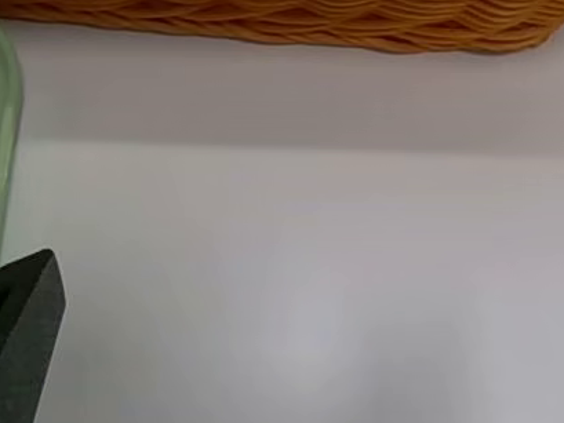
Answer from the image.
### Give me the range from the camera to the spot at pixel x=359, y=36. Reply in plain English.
The camera is separated from the spot at pixel x=359, y=36 by 30.6 cm.

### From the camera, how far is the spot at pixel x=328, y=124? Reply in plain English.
The depth of the spot at pixel x=328, y=124 is 30.2 cm.

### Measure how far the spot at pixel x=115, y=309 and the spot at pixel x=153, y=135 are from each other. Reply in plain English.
Between the spot at pixel x=115, y=309 and the spot at pixel x=153, y=135, the distance is 6.3 cm.

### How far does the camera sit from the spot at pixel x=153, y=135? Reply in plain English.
The estimated depth of the spot at pixel x=153, y=135 from the camera is 30.1 cm.

